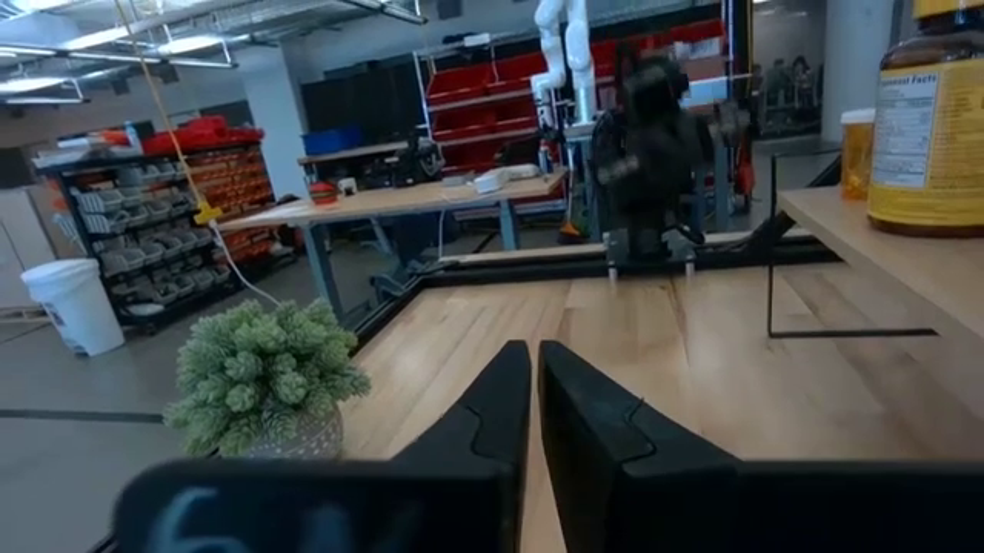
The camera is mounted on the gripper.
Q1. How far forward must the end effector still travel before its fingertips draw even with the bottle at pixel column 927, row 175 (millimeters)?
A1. 196 millimeters

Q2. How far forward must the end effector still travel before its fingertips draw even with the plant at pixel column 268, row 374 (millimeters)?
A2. 219 millimeters

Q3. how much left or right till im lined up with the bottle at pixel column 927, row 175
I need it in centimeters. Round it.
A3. right: 24 centimeters

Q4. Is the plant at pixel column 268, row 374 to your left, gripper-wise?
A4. yes

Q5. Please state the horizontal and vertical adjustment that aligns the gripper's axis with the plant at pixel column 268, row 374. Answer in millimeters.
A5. left: 176 millimeters, down: 131 millimeters

